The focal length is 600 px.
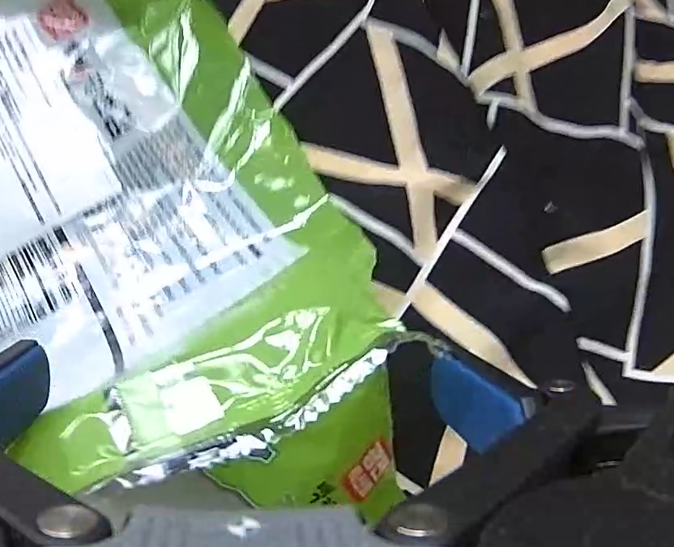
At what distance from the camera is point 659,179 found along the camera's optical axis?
22.3cm

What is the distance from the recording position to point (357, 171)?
0.711ft

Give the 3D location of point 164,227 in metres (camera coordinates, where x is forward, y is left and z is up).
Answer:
(0.193, 0.057, 0.015)

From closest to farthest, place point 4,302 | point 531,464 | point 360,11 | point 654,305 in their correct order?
point 531,464 → point 4,302 → point 654,305 → point 360,11

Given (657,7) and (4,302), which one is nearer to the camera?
(4,302)

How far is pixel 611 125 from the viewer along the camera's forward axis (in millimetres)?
229

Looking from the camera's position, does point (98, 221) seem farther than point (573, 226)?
No

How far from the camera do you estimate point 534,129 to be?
0.749 ft

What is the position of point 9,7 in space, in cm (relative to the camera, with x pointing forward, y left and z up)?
(21.6, 14.1, 11.5)

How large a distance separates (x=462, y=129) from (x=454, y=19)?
5.5 centimetres

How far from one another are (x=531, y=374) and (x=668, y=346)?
2.27 inches

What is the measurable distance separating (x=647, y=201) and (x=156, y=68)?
20.0cm

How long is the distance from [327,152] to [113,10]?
4.17 inches

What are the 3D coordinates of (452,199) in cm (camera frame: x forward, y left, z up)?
(21.7, -4.2, 2.6)

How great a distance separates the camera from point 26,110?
20.0 centimetres

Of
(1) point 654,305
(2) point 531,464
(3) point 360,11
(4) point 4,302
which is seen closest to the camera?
(2) point 531,464

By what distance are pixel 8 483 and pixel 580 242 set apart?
0.672 feet

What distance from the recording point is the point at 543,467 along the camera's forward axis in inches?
2.84

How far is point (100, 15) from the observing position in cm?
21.5

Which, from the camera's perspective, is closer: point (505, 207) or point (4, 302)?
point (4, 302)

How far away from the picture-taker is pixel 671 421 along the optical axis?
7.7 centimetres

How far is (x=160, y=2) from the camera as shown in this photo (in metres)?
0.218

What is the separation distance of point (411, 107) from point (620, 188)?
9.1 centimetres
